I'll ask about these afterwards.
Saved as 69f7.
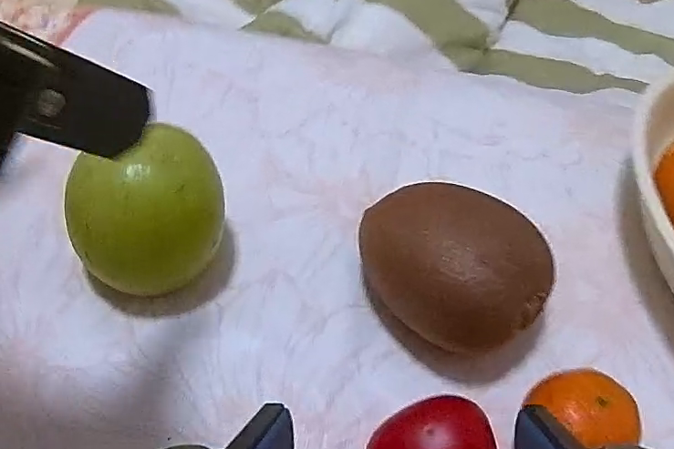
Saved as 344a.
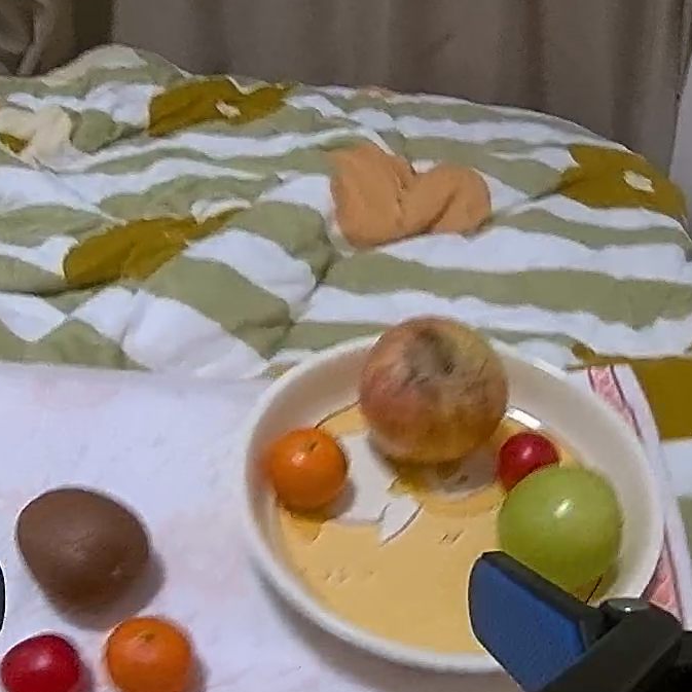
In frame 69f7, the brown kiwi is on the right.
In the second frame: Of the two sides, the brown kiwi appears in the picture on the left.
